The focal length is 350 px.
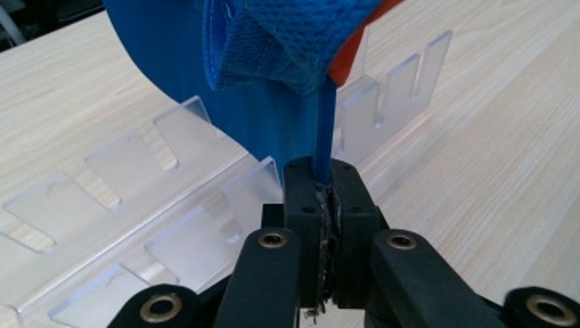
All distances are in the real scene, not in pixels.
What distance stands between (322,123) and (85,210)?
15.5cm

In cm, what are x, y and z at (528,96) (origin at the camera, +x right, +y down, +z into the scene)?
(19.2, -5.4, 27.8)

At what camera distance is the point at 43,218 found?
17.0cm

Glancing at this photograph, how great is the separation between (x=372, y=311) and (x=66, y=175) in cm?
15.9

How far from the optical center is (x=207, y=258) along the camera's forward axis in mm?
173

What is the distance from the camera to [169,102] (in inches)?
11.83

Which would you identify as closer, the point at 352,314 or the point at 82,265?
the point at 352,314

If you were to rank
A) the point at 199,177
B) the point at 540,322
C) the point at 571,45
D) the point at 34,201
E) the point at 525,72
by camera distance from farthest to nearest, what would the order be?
the point at 571,45, the point at 525,72, the point at 199,177, the point at 34,201, the point at 540,322

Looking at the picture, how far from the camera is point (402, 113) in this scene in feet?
0.789

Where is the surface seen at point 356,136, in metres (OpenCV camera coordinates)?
(0.040, -0.017, 0.212)

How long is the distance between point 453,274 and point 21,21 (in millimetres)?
1966

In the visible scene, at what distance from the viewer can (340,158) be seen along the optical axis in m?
0.214

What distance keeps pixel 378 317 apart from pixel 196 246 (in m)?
0.105

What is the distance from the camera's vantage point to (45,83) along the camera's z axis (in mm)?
331

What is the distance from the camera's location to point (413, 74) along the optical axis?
21.7 cm

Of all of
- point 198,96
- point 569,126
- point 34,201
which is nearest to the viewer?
point 34,201

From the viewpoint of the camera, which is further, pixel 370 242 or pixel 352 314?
pixel 352 314

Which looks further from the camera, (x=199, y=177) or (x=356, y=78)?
(x=356, y=78)

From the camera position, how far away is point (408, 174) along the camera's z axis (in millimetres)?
235

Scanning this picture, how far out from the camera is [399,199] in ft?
0.731

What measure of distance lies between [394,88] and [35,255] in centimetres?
22.0

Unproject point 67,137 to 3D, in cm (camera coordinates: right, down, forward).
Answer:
(-18.2, -2.1, 28.0)

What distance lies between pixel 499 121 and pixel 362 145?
0.389ft
